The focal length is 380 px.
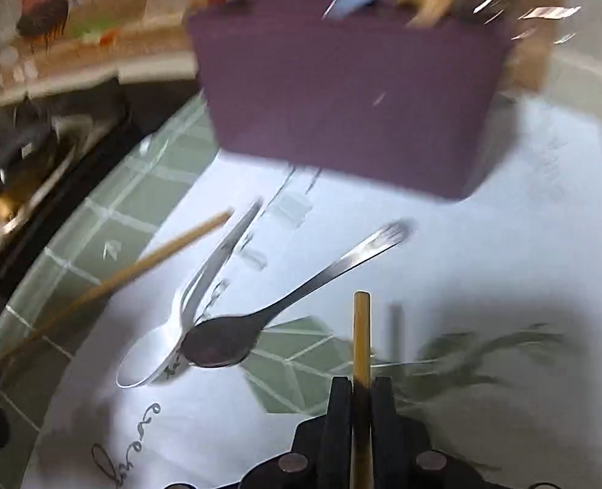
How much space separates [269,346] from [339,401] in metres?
0.07

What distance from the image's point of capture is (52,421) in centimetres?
15.4

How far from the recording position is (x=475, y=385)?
0.473 feet

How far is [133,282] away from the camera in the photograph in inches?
8.06

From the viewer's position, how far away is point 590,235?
7.43 inches

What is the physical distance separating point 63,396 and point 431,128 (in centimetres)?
24.4

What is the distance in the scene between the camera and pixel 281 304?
0.603 feet

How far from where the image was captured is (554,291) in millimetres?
168

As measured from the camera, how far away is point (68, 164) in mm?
284

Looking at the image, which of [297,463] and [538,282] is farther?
[538,282]

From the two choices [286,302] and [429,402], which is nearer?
[429,402]

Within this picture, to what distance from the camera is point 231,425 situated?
5.78 inches

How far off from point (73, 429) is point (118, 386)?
0.120ft

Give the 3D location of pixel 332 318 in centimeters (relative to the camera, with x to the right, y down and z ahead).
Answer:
(1.5, 3.5, 17.5)

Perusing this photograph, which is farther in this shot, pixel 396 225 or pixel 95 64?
pixel 95 64

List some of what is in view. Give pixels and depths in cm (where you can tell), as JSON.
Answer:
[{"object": "purple utensil holder", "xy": [351, 99], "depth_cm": 19.2}, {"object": "dark metal spoon", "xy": [227, 340], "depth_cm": 17.4}, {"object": "wooden chopstick", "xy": [361, 343]}, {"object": "white spoon", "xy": [180, 318], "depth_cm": 18.5}]

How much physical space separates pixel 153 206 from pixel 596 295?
28.4 centimetres

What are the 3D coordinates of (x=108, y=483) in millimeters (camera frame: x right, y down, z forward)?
(-96, 105, 133)
